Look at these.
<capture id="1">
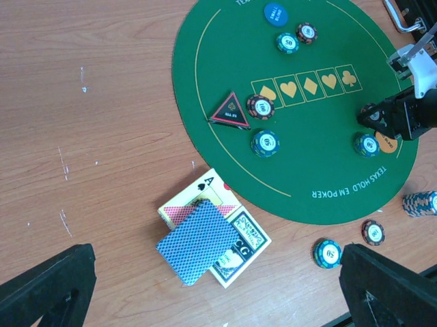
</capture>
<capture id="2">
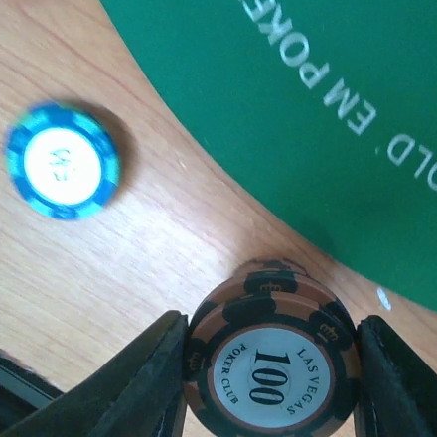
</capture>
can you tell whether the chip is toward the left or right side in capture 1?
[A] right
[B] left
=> [A] right
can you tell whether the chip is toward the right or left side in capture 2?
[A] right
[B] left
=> [B] left
